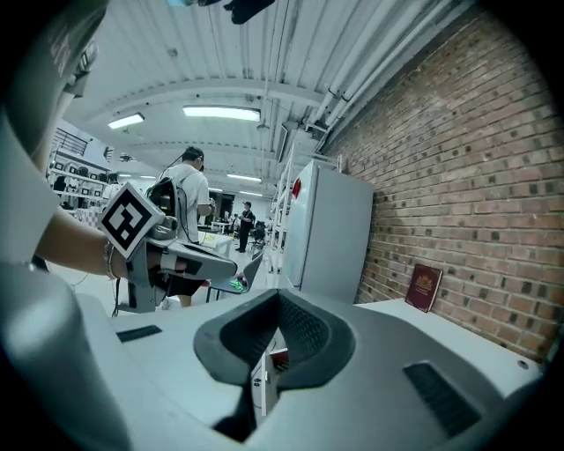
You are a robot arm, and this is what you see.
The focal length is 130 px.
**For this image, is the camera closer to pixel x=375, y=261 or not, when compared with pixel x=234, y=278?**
Yes.

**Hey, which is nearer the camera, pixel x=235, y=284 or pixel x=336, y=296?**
Pixel x=336, y=296.

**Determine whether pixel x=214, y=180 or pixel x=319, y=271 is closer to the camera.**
Pixel x=319, y=271.

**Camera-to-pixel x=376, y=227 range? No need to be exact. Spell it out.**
Nine hundred twenty-nine millimetres.

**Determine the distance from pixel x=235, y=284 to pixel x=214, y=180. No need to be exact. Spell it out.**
Four thousand three hundred twenty-one millimetres.

